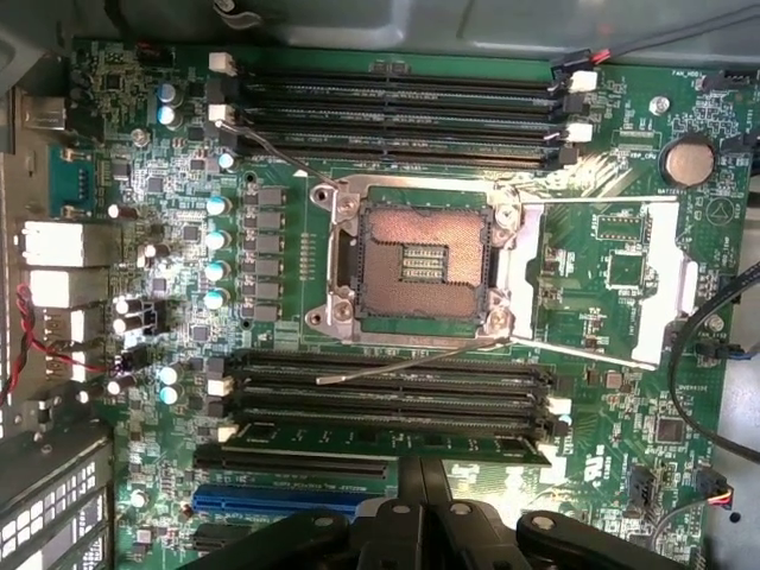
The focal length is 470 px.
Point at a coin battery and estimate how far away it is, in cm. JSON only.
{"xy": [686, 160], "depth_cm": 20.2}
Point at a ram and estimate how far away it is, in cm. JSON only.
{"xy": [367, 438], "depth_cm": 20.6}
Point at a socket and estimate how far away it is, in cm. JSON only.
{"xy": [416, 266], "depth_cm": 21.3}
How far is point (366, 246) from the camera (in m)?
0.211
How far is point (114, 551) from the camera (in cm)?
23.0
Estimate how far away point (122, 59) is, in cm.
20.7
